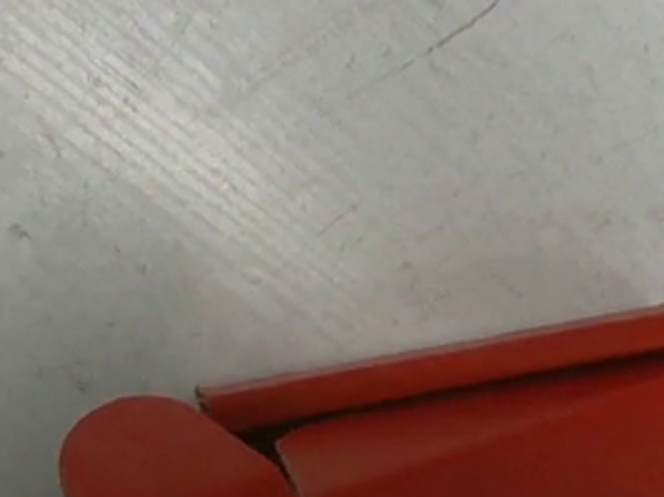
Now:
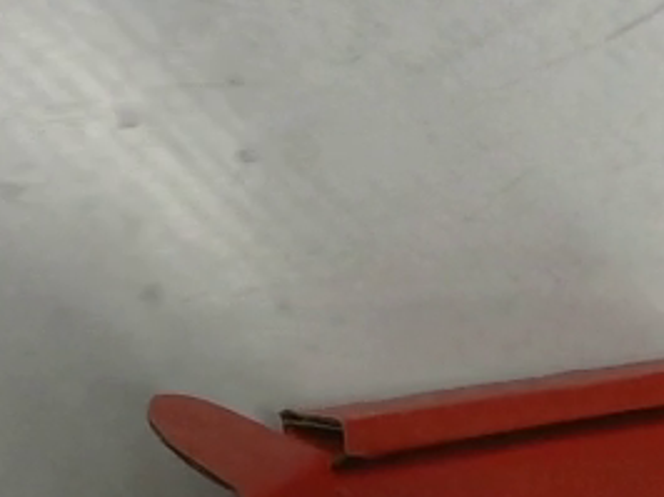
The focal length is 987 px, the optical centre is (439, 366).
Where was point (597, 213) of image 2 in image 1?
[434, 244]
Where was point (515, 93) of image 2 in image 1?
[323, 125]
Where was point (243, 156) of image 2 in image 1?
[15, 228]
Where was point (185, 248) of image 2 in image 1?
out of view
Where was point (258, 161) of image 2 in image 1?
[33, 232]
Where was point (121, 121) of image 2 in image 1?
out of view
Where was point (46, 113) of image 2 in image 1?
out of view
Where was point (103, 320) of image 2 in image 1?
out of view
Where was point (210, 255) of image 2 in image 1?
out of view
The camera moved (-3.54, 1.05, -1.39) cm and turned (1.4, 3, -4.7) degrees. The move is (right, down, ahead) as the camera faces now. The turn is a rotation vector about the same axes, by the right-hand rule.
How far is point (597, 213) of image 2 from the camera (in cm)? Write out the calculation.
In image 1: (434, 244)
Lens distortion: small
Without the rotation = (434, 244) rotated by (-1.4, -3, 4.7) degrees = (391, 266)
Shift in x = 391 − 597 = -206 px
Pixels from centre = 391 − 439 = -48 px
Depth = (focal length × move right − pixels from centre × move ahead) / shift = (987 × (-3.54) − (-48) × (-1.39)) / (-206) = (-3493.98 − 66.72) / (-206) = -3560.7 / (-206) = 17.3 cm
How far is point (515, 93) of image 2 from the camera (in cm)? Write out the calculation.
In image 1: (323, 125)
Lens distortion: small
Without the rotation = (323, 125) rotated by (-1.4, -3, 4.7) degrees = (290, 138)
Shift in x = 290 − 515 = -225 px
Pixels from centre = 290 − 439 = -149 px
Depth = (focal length × move right − pixels from centre × move ahead) / shift = (987 × (-3.54) − (-149) × (-1.39)) / (-225) = (-3493.98 − 207.11) / (-225) = -3701.09 / (-225) = 16.4 cm
